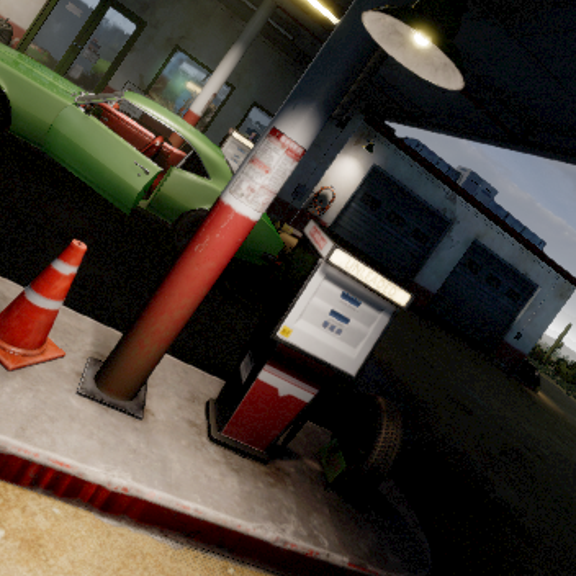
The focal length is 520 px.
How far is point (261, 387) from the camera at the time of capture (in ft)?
11.7

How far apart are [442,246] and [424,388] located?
351 inches

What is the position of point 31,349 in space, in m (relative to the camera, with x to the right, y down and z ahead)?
(-1.43, 0.32, 3.26)

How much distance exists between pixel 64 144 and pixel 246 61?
26.1 feet

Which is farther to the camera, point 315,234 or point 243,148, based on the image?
point 243,148

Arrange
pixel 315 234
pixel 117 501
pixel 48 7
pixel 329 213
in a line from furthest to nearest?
1. pixel 329 213
2. pixel 48 7
3. pixel 315 234
4. pixel 117 501

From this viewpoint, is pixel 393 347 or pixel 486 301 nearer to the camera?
pixel 393 347

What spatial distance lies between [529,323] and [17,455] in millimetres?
19196

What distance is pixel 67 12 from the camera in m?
12.1

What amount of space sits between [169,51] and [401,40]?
12.0m

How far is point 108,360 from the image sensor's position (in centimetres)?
339

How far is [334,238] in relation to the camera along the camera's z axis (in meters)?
3.45

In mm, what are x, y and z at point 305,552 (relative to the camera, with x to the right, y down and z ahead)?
(130, 1513, 3314)

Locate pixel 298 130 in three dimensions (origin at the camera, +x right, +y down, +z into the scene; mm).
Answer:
(71, -926, 2952)

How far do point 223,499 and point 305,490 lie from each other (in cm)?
78

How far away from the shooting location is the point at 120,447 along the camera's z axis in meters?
3.11

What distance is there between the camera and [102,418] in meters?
3.23

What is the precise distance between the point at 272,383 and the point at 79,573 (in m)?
1.40

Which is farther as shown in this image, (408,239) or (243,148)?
(408,239)

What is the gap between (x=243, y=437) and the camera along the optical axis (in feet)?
12.2

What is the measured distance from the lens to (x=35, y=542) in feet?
8.48

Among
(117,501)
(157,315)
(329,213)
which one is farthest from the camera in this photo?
(329,213)

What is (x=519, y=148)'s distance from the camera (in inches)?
281
